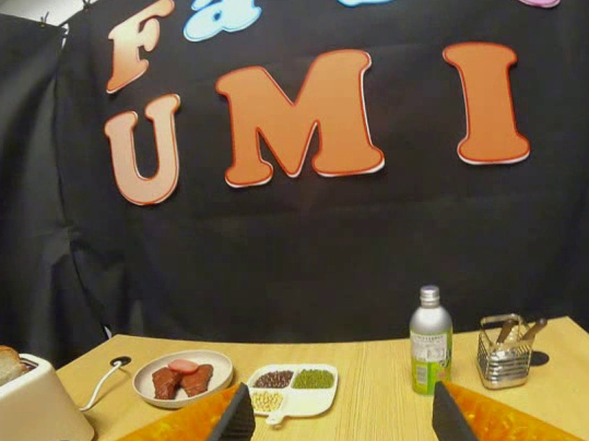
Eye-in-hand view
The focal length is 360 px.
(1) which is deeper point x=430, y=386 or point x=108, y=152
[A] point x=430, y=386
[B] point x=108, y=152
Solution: B
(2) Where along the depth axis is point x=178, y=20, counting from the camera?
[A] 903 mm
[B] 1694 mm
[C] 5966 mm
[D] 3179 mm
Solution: A
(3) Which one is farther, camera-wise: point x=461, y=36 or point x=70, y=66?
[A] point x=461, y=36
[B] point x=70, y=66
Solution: B
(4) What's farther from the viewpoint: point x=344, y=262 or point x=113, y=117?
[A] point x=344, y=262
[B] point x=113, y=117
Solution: B
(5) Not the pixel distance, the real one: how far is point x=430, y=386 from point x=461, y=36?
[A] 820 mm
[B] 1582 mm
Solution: A
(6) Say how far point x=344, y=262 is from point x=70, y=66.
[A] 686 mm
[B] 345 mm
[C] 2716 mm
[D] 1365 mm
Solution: D
